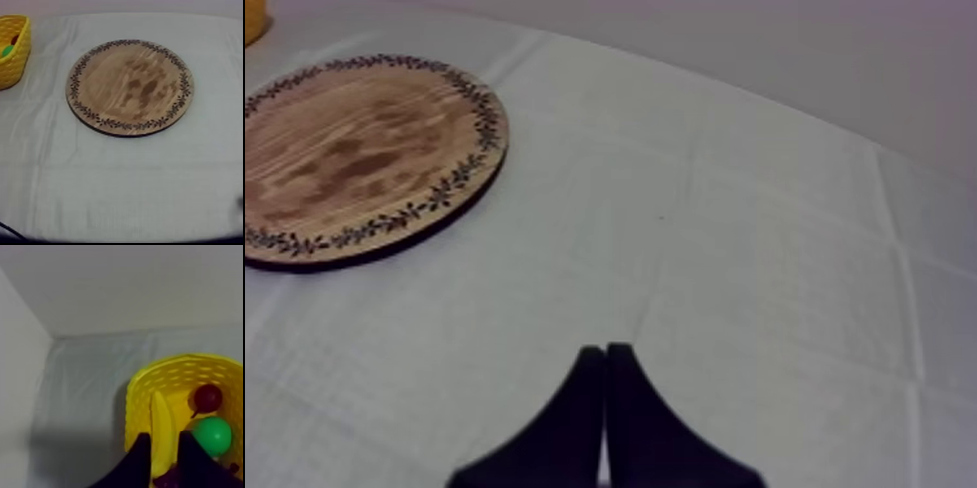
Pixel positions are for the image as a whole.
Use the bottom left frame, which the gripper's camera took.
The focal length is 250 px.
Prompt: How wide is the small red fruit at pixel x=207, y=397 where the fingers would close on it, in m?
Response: 0.052 m

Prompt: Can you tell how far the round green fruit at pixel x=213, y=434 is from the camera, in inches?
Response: 14.5 in

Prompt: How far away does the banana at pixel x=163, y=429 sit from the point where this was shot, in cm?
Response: 42.5 cm

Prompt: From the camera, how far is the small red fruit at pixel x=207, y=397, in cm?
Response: 41.5 cm

